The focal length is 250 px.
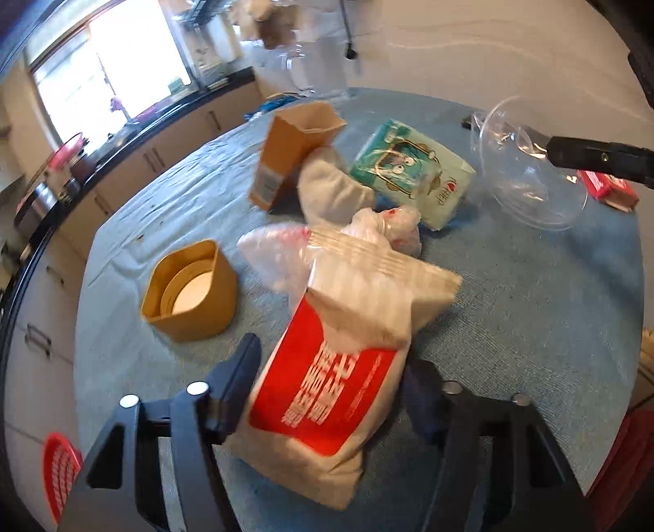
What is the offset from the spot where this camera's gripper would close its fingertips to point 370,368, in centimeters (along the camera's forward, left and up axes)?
(-4.7, -1.6, 0.0)

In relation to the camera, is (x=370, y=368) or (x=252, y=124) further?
(x=252, y=124)

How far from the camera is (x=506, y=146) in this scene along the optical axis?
98mm

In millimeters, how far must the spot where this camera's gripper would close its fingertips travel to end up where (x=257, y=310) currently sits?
50

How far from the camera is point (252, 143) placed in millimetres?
365

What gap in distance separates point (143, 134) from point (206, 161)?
1.053m

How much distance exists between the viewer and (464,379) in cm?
10.0

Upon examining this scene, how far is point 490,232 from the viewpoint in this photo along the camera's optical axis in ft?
0.493

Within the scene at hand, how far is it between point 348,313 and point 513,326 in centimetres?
9.8

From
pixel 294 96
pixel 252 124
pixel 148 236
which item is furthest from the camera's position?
pixel 294 96

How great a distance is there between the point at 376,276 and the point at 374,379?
3.9 centimetres

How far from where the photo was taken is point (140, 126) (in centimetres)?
112.1

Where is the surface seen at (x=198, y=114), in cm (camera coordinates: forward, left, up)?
(103.9, 68.7, 85.6)

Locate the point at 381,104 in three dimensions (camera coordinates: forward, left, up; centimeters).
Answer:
(37.4, -10.1, 30.3)

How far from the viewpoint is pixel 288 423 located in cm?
8.0

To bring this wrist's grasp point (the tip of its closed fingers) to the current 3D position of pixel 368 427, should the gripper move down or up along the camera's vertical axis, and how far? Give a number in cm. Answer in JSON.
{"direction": "down", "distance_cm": 2.4}

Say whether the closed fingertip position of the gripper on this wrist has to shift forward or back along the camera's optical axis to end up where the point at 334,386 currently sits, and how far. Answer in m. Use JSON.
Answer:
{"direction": "back", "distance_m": 0.048}

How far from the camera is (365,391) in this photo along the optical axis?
0.082m

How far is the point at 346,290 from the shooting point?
0.296 ft

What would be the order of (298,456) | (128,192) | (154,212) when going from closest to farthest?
(298,456), (154,212), (128,192)

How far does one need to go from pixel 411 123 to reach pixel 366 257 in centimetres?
30.1

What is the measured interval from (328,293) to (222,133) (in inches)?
57.88

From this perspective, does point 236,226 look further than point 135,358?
Yes

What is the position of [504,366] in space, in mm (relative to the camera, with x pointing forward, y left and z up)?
(96, -90, -47)

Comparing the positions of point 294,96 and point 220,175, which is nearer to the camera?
point 220,175

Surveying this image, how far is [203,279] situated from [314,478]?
0.145 meters

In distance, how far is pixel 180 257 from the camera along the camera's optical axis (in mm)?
164
